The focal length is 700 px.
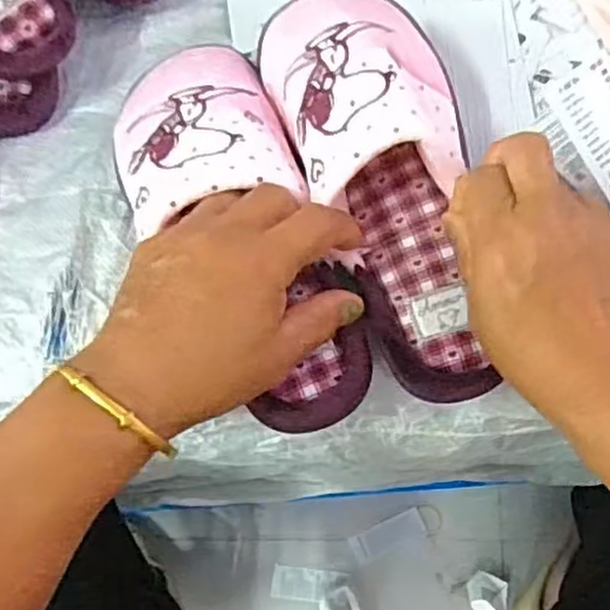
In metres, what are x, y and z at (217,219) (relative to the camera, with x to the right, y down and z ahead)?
(-0.040, -0.040, 0.345)

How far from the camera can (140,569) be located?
1.754 ft

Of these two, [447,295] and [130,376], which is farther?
[447,295]

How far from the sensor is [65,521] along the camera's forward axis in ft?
0.95

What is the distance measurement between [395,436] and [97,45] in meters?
0.33

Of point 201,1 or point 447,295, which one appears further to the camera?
point 201,1

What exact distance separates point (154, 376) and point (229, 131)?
14.8 cm

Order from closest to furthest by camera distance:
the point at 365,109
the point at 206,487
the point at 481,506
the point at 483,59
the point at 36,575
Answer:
1. the point at 36,575
2. the point at 365,109
3. the point at 483,59
4. the point at 206,487
5. the point at 481,506

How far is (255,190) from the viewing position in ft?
1.18

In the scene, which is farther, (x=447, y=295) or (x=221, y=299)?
(x=447, y=295)

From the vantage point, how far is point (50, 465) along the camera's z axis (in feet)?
0.92

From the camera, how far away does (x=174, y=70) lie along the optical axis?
1.417 ft

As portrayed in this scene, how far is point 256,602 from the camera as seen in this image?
840 mm

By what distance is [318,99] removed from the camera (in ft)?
1.22

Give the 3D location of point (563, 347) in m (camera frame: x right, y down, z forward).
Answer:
(0.114, 0.019, 0.300)

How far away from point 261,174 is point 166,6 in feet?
0.70

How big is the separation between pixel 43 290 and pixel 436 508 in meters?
0.59

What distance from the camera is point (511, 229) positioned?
0.31 meters

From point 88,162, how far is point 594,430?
34.8cm

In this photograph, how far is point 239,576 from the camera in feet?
2.80

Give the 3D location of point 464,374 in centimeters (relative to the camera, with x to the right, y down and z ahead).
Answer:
(8.3, 3.6, 35.9)

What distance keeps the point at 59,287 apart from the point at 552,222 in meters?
0.28

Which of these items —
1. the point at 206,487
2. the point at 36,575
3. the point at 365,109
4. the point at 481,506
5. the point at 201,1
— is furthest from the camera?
the point at 481,506
